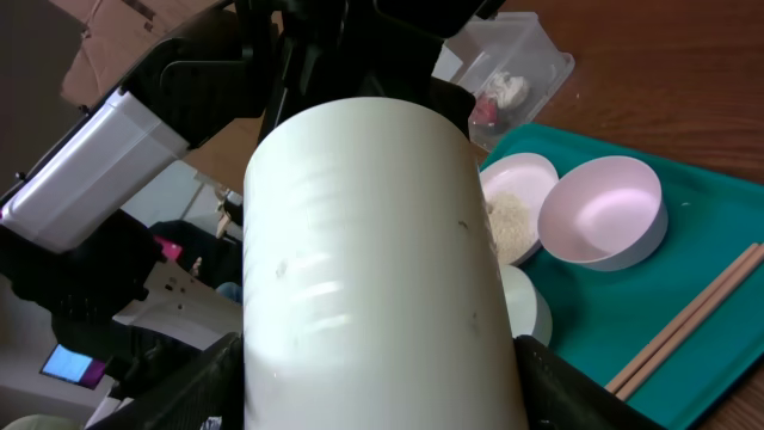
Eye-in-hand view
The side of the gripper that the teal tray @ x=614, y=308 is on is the right.
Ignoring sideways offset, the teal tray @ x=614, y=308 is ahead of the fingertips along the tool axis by 219 millimeters.
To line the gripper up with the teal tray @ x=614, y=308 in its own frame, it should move 217 millimeters to the right and 158 millimeters down.
